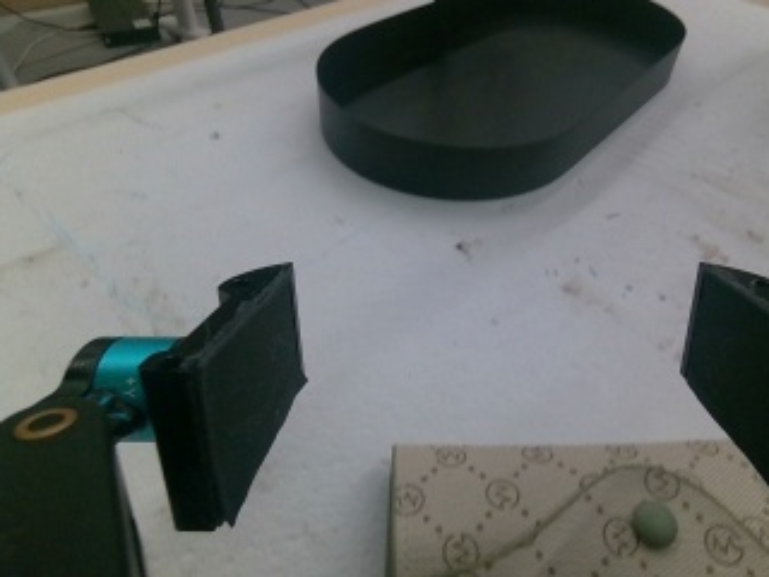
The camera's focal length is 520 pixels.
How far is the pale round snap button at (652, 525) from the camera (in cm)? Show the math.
Actual size ≈ 1.0 cm
Edge pixels: (638, 540), (669, 509)
Size in pixels = sqrt((669 - 638)^2 + (540 - 509)^2) = 44 px
Distance from the camera = focal length * actual size / size in pixels = 520 * 1.0 / 44 = 11.8 cm
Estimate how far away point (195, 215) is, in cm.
24.1
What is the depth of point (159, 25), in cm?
185.2
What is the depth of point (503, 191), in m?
0.261
